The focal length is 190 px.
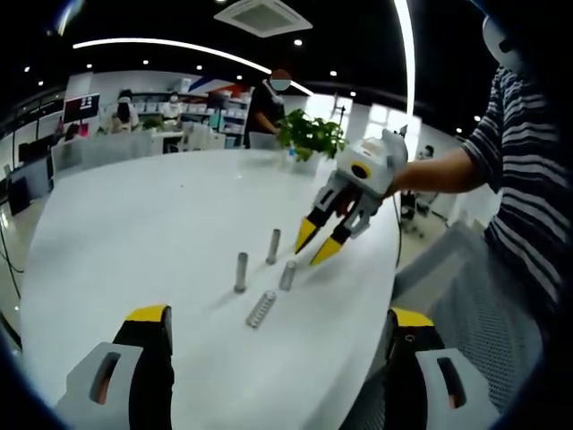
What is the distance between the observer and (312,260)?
249 mm

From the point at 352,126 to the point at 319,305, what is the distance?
16.569ft

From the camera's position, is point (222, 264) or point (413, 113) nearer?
point (222, 264)

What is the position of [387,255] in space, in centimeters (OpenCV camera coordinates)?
(23.3, 7.6, 37.5)

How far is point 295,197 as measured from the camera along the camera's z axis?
593 mm

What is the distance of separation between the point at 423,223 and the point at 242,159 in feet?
12.490

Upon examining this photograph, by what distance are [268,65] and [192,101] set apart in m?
2.130

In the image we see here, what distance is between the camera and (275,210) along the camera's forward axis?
0.471m

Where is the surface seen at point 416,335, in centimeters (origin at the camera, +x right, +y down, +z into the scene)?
(6.7, 5.7, 6.4)

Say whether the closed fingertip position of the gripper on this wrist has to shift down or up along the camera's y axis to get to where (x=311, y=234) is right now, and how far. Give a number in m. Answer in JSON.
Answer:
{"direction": "up", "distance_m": 0.042}

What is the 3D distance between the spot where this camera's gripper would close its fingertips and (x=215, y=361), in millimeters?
106

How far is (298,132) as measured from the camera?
2.907ft

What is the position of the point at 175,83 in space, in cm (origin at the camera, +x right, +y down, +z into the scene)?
(-255.4, -325.2, 303.2)

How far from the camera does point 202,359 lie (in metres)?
0.136

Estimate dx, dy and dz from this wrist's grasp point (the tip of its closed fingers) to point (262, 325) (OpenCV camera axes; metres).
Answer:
(-0.027, 0.059, 0.075)

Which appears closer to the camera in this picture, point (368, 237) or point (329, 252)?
point (329, 252)

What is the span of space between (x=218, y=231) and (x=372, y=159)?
285 mm

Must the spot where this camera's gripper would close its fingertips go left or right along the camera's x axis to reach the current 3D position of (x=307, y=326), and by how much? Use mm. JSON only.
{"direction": "right", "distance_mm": 25}

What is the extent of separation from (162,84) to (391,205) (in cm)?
489.0

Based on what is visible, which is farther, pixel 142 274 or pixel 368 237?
pixel 368 237

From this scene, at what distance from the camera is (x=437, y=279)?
0.242m

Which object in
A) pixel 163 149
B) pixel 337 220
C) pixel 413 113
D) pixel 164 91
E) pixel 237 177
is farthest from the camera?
pixel 413 113

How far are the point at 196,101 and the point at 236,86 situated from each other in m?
1.227

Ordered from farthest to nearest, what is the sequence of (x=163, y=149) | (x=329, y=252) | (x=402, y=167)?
(x=163, y=149), (x=329, y=252), (x=402, y=167)

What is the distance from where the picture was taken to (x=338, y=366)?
153 millimetres

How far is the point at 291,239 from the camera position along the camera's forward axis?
36.5cm

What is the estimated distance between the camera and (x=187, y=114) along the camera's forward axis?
11.738 ft
